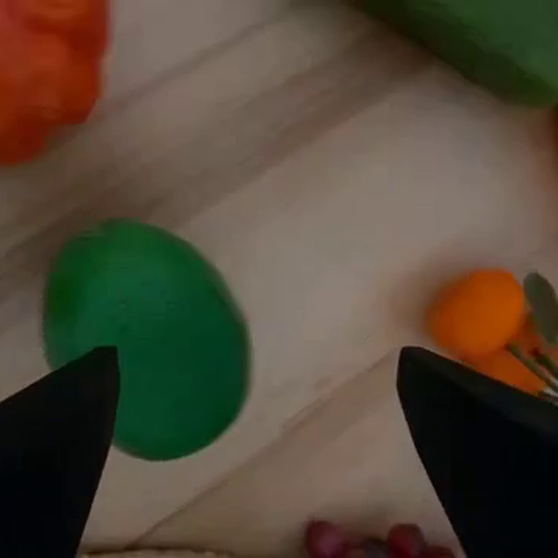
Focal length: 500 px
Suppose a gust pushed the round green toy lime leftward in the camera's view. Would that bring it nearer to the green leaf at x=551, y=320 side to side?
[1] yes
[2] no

2

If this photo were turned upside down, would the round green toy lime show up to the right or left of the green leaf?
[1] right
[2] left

1

